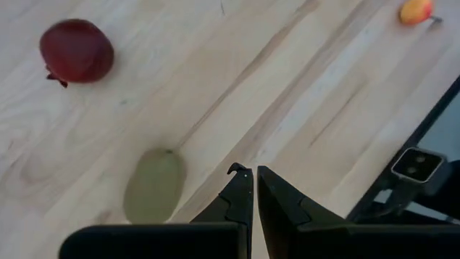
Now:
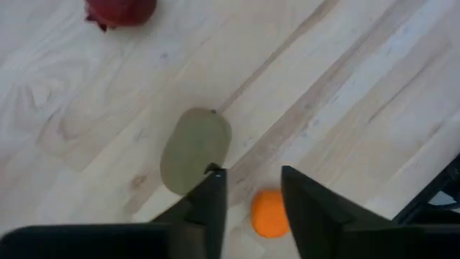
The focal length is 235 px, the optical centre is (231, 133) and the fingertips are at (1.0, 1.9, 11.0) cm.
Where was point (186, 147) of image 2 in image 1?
[146, 185]
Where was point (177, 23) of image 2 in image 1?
[134, 74]
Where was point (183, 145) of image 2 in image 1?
[143, 183]
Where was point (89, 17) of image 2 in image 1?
[50, 75]
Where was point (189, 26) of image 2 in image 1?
[146, 76]
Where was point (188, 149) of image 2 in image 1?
[148, 186]
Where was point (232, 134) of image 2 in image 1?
[188, 169]
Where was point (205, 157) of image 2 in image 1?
[162, 192]
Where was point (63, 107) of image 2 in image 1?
[25, 154]
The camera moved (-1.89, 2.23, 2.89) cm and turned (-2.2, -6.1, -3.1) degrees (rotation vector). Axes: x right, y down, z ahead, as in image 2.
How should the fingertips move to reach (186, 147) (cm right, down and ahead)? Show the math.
In image 1: (146, 185)
Lens distortion: small
Without the rotation = (146, 185) rotated by (2.2, 6.1, 3.1) degrees = (172, 170)
Parallax in y = 170 − 147 = 23 px
Pixels from centre = 170 − 133 = 37 px
Depth = (focal length × move down − pixels from centre × move ahead) ÷ parallax = (235 × 2.23 − 37 × 2.89) ÷ 23 = (524.05 − 106.93) ÷ 23 = 417.12 ÷ 23 = 18.1 cm
Right of the camera = (x − centre x) × depth ÷ focal length = (186 − 231) × 18.1 ÷ 235 = -3.5 cm
Down from the camera = (y − centre y) × depth ÷ focal length = (147 − 133) × 18.1 ÷ 235 = 1.1 cm
From the fingertips = (right, down, depth) − fingertips = (-3.5, 1.1, 18.1) − (1.0, 1.9, 11.0) = (-4.5, -0.8, 7.1) cm
Between the fingers? no
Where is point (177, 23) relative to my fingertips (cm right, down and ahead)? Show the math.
In image 1: (134, 74)
Lens distortion: small
Without the rotation = (134, 74) rotated by (2.2, 6.1, 3.1) degrees = (165, 62)
Parallax in y = 62 − 23 = 39 px
Pixels from centre = 62 − 133 = -71 px
Depth = (focal length × move down − pixels from centre × move ahead) ÷ parallax = (235 × 2.23 − (-71) × 2.89) ÷ 39 = (524.05 − (-205.19)) ÷ 39 = 729.24 ÷ 39 = 18.7 cm
Right of the camera = (x − centre x) × depth ÷ focal length = (177 − 231) × 18.7 ÷ 235 = -4.3 cm
Down from the camera = (y − centre y) × depth ÷ focal length = (23 − 133) × 18.7 ÷ 235 = -8.8 cm
From the fingertips = (right, down, depth) − fingertips = (-4.3, -8.8, 18.7) − (1.0, 1.9, 11.0) = (-5.3, -10.7, 7.7) cm
Between the fingers? no
